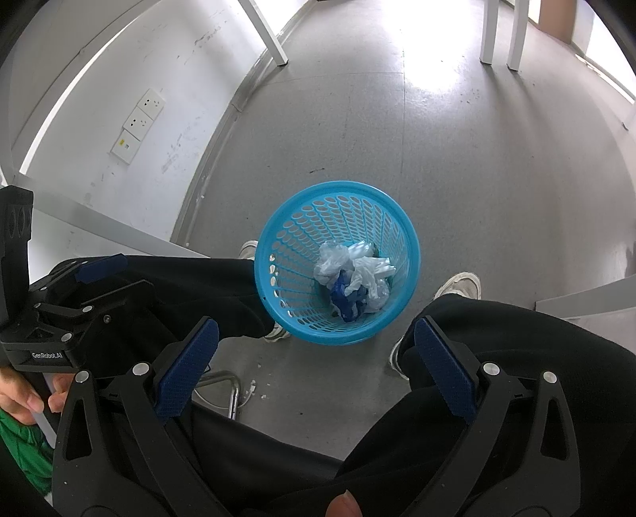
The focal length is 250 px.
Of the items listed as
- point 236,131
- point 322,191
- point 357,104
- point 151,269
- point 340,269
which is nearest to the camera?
point 151,269

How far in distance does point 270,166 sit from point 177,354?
771mm

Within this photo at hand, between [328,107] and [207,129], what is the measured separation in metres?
0.47

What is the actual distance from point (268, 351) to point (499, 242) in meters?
0.66

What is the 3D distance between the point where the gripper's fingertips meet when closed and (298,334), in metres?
0.23

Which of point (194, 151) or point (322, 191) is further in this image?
point (194, 151)

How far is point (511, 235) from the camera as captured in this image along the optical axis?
1.582ft

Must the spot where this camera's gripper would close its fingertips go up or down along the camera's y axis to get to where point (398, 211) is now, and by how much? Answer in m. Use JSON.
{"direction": "up", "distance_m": 0.098}

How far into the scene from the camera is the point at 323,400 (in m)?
0.52

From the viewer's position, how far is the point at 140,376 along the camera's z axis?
5.8 cm

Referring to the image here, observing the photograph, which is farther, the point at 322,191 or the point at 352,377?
the point at 352,377

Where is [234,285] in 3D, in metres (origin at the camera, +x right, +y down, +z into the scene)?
(-0.150, 0.061, 0.435)

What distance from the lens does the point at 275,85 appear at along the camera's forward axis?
0.91 meters

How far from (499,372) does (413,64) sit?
1.11 metres

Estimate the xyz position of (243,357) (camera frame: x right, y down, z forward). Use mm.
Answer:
(-201, 289, 613)

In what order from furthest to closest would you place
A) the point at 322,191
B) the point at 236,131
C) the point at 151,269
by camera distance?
1. the point at 236,131
2. the point at 322,191
3. the point at 151,269

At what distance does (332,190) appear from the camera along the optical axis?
41.0 centimetres

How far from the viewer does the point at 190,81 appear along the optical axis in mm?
636

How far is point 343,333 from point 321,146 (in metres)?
0.60

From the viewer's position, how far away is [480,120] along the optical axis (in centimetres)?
58.4

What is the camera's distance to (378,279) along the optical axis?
0.49 meters

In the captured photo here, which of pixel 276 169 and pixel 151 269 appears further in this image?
pixel 276 169

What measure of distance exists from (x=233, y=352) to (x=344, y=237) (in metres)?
0.44

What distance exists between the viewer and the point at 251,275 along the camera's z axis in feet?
1.59

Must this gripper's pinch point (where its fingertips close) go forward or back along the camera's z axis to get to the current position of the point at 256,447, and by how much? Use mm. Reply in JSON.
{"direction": "forward", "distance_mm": 62}

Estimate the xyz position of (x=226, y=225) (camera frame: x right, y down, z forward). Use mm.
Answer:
(-288, -88, 754)

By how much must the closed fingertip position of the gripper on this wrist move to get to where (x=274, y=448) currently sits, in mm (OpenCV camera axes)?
(-45, 171, 66)
